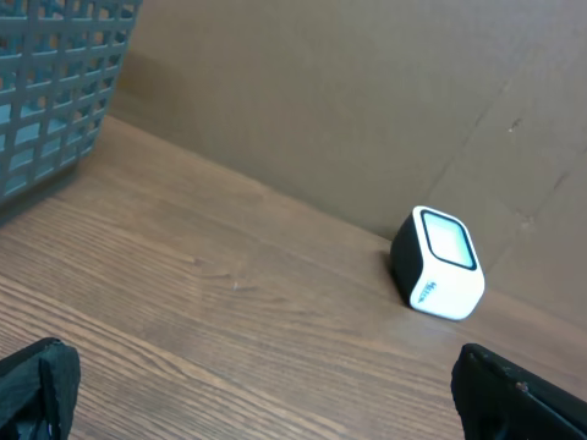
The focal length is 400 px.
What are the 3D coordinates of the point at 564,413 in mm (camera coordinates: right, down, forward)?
(43, 31, 67)

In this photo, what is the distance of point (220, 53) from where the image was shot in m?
0.57

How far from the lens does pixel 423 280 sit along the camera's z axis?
1.570 ft

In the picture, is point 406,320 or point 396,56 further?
point 396,56

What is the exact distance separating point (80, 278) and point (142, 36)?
1.376ft

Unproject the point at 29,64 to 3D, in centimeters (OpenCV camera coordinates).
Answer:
(-17.1, -10.1, 24.3)

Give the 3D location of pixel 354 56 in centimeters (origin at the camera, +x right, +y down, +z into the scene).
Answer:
(8.2, -22.3, 55.0)

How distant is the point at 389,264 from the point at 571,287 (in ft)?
1.00

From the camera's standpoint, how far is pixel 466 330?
0.51 m

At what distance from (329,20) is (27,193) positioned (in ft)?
1.40

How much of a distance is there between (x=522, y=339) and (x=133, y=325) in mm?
499

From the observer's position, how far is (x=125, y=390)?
0.25 metres

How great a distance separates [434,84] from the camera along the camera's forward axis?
1.808 feet

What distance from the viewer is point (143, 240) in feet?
1.28

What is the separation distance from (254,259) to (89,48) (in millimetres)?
259

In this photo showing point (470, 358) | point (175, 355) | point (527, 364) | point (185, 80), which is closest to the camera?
point (470, 358)

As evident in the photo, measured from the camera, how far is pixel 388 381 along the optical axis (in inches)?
14.59

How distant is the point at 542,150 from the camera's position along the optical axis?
1.859 feet

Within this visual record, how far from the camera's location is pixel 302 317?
39.6cm

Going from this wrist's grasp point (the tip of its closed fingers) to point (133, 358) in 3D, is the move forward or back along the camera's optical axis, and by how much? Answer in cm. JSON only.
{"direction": "forward", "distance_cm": 18.1}

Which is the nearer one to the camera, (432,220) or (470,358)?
(470,358)

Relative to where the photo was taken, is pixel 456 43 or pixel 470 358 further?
pixel 456 43

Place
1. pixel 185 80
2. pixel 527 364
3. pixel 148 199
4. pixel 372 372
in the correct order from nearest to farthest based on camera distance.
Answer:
1. pixel 372 372
2. pixel 148 199
3. pixel 527 364
4. pixel 185 80

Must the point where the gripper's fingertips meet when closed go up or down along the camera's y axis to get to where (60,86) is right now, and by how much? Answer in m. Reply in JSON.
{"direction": "up", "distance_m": 0.136}

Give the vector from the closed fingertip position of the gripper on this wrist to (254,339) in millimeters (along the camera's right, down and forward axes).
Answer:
(-25, 70, 249)

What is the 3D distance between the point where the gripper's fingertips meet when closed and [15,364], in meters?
0.05

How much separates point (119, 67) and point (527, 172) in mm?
545
